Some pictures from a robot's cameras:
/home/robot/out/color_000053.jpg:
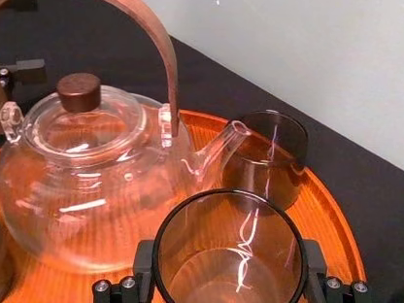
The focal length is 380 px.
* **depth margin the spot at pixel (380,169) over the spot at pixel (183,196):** 3.3 inches.
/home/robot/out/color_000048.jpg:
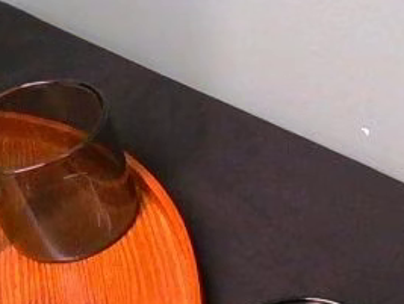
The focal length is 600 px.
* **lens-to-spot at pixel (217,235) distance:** 11.7 inches.
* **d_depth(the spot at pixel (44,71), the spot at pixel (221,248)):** 6.7 inches.
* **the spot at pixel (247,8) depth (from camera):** 13.4 inches.
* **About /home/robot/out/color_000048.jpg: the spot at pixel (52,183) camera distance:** 10.5 inches.
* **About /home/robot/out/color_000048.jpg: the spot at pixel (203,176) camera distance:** 13.2 inches.
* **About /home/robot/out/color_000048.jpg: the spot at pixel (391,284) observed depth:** 10.0 inches.
